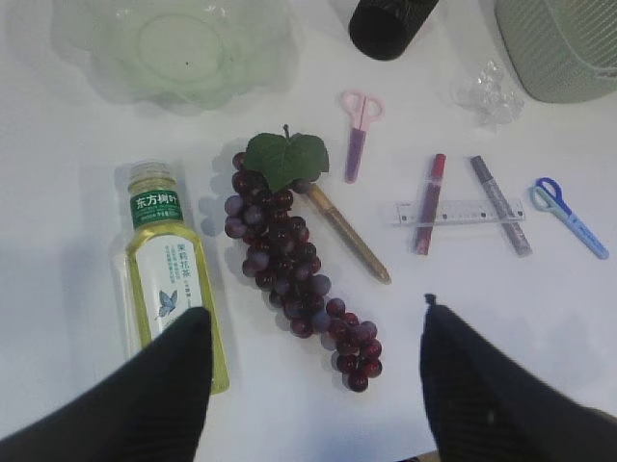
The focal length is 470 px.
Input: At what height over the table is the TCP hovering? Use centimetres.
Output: I'd estimate 32.0 cm.
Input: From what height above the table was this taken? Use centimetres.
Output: It's 43.8 cm up.
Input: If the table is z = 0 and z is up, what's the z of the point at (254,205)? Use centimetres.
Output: Its height is 6.5 cm.
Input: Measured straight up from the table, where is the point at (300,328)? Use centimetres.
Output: Its height is 3.3 cm.
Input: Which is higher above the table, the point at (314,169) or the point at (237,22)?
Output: The point at (314,169) is higher.
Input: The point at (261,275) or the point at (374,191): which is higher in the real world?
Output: It's the point at (261,275).
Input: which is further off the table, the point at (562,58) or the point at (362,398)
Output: It's the point at (562,58).
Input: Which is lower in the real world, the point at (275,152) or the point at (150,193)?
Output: The point at (150,193) is lower.
